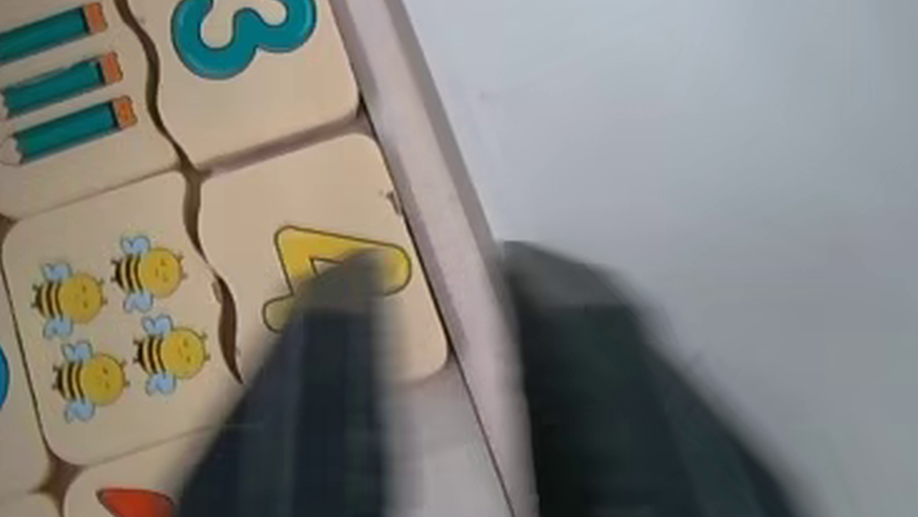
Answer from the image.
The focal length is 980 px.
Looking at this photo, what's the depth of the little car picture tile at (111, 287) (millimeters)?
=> 133 millimeters.
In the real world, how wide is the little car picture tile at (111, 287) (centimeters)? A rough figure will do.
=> 3 centimeters.
